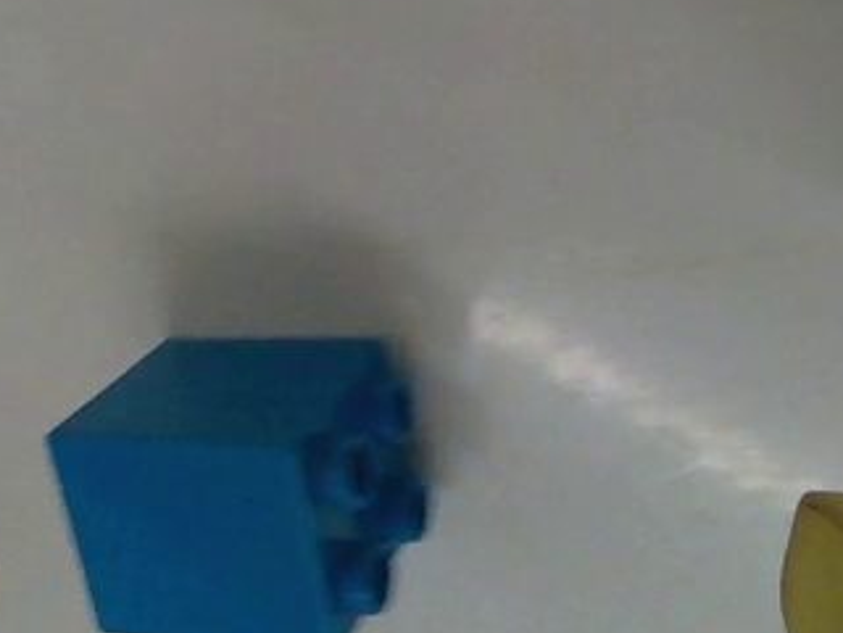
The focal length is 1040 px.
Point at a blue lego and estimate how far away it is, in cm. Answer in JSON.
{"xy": [241, 483], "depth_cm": 13.0}
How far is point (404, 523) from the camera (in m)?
0.143
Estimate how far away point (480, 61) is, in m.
0.136
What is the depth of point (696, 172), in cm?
13.0
